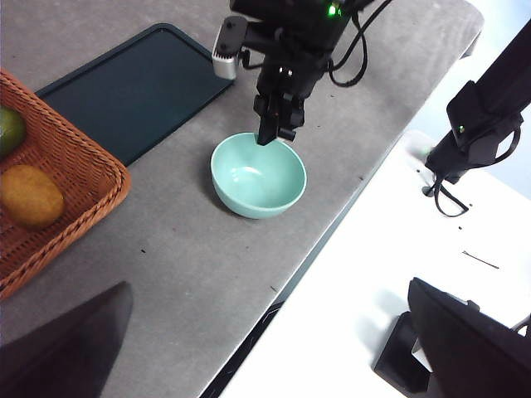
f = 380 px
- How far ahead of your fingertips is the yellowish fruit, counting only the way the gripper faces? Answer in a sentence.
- Along the gripper's pointing direction, the yellowish fruit lies ahead of the fingertips by 25.8 centimeters.
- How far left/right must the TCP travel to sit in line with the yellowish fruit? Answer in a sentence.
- Centering the tool tip on the yellowish fruit calls for a sideways translation of 24.8 centimeters left.
